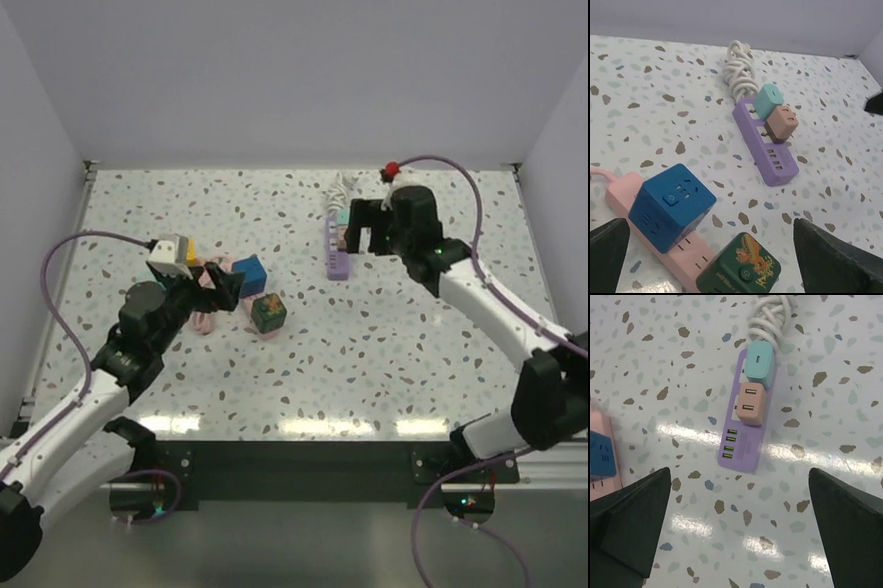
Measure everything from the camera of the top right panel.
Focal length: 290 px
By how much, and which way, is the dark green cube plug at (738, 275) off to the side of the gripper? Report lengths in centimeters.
2.0 cm to the right
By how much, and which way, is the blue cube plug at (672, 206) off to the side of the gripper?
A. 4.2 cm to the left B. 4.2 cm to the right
A. 4.2 cm to the left
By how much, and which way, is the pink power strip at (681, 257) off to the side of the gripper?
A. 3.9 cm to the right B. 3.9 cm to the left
B. 3.9 cm to the left
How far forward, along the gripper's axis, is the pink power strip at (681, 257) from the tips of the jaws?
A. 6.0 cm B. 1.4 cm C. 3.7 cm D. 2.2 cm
A. 6.0 cm
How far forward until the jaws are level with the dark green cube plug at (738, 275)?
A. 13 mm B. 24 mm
B. 24 mm
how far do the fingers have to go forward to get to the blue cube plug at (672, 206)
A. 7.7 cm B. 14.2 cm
A. 7.7 cm
